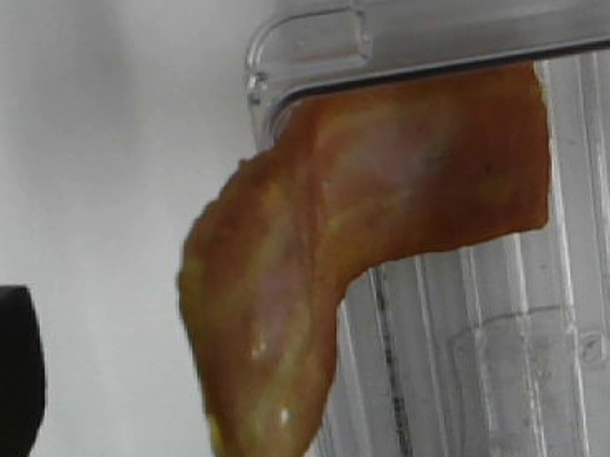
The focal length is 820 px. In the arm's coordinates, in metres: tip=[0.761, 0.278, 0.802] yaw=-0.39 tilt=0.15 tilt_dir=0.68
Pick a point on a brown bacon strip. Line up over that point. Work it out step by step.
Brown bacon strip: pixel (393, 169)
Going straight down, the gripper lands at: (346, 210)
Error right in the image ~ 0.012 m
Error up in the image ~ 0.006 m
Image right, in the arm's axes = (cos(yaw), sin(yaw)) = (cos(-0.39), sin(-0.39)) = (0.925, -0.380)
Image up, in the arm's axes = (-sin(yaw), cos(yaw)) = (0.380, 0.925)
Move = error right * image right + error up * image up = 0.012 * (0.925, -0.380) + 0.006 * (0.380, 0.925) = (0.013, 0.001) m
Goal = tip + move = (0.761, 0.278) + (0.013, 0.001) = (0.774, 0.279) m
Length of the move = sqrt(0.013**2 + 0.001**2) = 0.013 m
Lined up before moving (within 0.02 m)? 0.013 < 0.02, so yes
